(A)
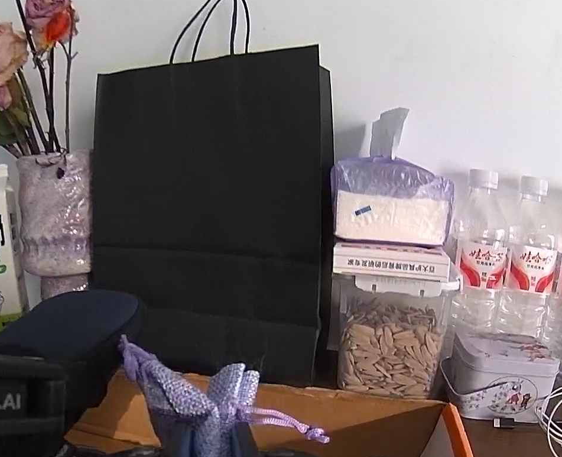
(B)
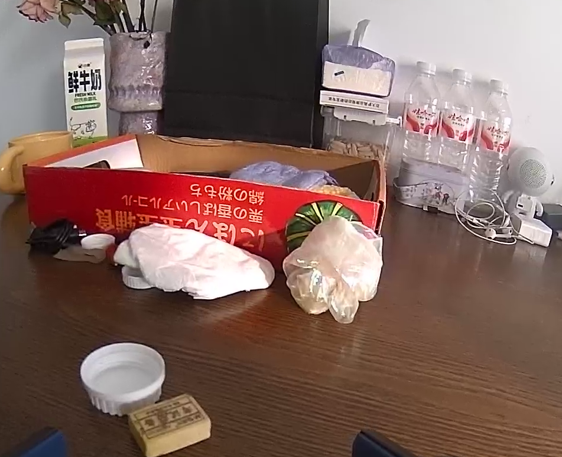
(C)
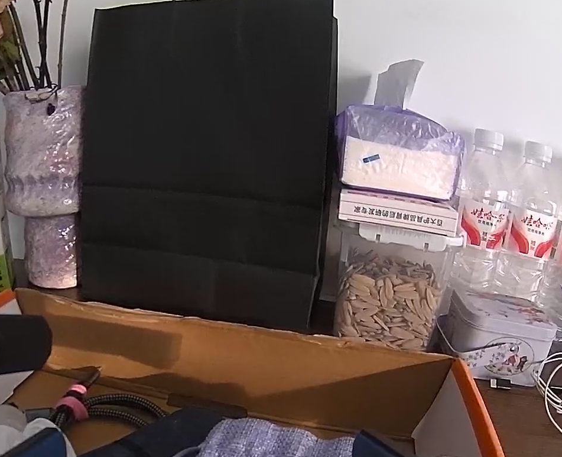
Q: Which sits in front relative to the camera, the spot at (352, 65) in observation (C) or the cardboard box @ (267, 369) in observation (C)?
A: cardboard box @ (267, 369) in observation (C)
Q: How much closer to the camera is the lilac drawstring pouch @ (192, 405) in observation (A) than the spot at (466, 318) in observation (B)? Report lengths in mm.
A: 174
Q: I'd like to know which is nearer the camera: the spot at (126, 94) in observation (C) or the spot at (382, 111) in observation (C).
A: spot at (382, 111) in observation (C)
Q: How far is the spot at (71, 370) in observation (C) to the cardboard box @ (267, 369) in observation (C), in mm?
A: 154
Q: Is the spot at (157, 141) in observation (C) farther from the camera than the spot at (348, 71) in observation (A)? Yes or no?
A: No
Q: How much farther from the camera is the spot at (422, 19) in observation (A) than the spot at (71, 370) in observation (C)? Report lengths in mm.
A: 158
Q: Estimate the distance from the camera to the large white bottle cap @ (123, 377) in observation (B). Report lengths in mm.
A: 191
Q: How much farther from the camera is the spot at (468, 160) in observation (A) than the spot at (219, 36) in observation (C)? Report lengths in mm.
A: 76
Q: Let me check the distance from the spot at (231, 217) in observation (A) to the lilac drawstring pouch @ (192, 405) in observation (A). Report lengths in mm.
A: 284
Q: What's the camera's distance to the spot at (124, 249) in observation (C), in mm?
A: 436
